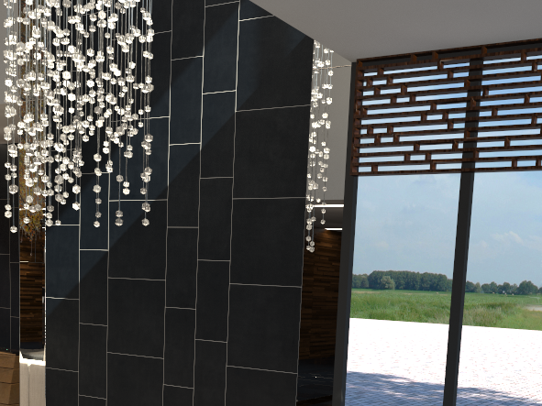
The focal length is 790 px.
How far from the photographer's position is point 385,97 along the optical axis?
4.84 meters

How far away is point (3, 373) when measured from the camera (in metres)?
7.24

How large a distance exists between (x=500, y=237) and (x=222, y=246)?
189 centimetres

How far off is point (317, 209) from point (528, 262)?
1.37 m

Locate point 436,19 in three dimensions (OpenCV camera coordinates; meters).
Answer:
(0.82, -0.87, 4.22)

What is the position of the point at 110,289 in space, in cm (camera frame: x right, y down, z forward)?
(-120, 63, 597)

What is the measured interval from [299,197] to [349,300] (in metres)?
0.75

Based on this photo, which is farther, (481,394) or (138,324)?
(138,324)

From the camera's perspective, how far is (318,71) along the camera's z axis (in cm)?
521

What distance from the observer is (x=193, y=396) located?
546cm

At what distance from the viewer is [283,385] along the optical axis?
509 centimetres

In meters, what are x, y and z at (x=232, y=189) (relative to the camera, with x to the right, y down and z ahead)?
(-0.26, -0.08, 5.47)

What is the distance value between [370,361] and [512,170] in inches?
53.6

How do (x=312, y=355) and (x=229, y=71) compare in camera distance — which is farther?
(x=229, y=71)

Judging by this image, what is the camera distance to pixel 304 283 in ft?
16.7

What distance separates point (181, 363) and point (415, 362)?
5.85 feet

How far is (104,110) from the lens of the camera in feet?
20.2

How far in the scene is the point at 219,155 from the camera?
5.55 meters

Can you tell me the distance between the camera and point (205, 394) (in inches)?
213

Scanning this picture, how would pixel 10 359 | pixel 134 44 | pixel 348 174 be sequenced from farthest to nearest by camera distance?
pixel 10 359 → pixel 134 44 → pixel 348 174

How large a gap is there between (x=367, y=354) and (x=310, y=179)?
1.16 metres

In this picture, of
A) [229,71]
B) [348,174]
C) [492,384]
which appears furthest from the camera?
[229,71]

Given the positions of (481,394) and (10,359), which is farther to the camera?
(10,359)
